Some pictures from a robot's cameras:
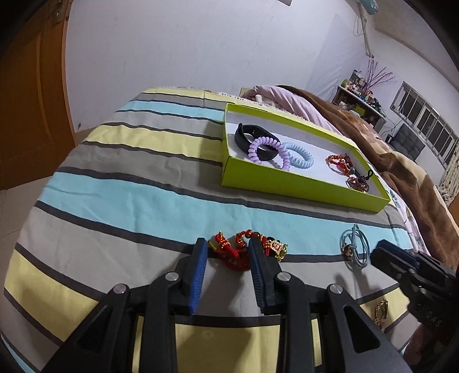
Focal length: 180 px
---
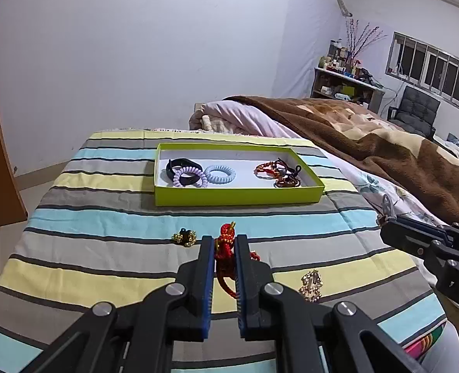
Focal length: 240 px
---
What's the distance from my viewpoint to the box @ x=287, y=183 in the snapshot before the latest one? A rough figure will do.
7 inches
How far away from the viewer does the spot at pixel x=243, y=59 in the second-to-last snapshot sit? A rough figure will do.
40 inches
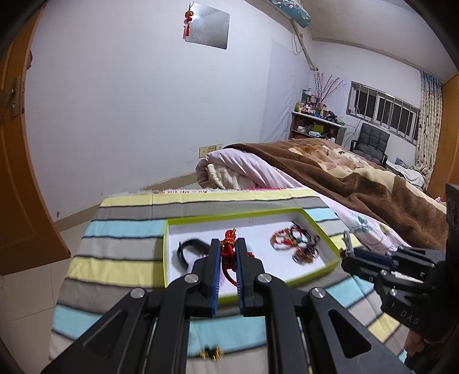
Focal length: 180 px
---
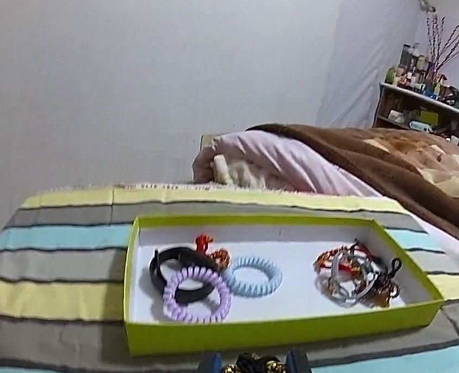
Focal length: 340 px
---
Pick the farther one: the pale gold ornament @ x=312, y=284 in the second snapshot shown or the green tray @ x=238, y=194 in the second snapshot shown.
The green tray
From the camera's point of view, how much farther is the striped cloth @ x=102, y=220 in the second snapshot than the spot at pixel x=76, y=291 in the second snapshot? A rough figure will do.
4 inches
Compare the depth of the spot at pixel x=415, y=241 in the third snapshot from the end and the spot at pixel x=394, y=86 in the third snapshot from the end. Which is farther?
The spot at pixel x=394, y=86 in the third snapshot from the end
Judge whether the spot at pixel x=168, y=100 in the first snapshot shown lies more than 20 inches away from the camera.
No
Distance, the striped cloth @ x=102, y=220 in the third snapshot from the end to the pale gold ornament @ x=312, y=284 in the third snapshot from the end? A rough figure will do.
11 inches
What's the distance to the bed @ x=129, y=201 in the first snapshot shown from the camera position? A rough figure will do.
5 inches
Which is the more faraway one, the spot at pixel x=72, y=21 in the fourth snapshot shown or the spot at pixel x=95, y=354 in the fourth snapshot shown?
The spot at pixel x=72, y=21 in the fourth snapshot shown
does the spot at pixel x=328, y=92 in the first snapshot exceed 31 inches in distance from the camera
Yes
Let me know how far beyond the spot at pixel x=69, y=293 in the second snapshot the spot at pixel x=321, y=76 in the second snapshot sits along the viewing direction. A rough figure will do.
84 inches
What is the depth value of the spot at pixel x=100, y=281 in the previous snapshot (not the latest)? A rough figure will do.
8 inches
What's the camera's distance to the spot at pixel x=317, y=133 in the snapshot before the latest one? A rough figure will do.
81 inches
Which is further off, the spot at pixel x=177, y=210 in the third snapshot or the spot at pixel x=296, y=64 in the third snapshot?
The spot at pixel x=296, y=64 in the third snapshot
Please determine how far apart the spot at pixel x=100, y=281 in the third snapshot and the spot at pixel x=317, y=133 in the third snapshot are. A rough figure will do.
100 inches
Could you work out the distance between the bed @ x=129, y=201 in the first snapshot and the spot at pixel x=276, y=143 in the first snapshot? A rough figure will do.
7 inches
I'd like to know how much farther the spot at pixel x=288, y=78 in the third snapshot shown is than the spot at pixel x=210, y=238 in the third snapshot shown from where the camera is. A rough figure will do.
57 inches
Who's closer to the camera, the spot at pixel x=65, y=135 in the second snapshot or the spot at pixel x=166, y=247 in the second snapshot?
The spot at pixel x=166, y=247 in the second snapshot
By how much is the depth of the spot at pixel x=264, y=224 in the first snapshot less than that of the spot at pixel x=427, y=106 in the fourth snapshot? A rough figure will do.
81 inches
